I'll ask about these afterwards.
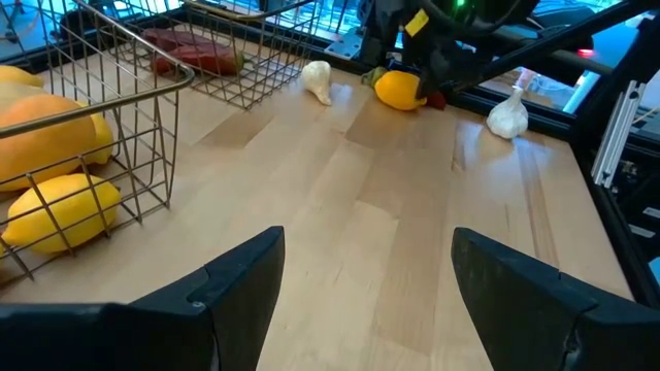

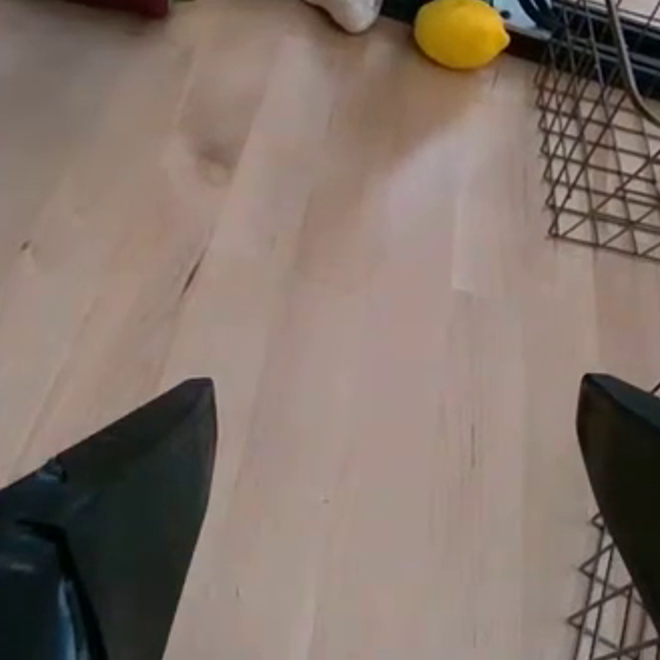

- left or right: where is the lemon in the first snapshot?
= left
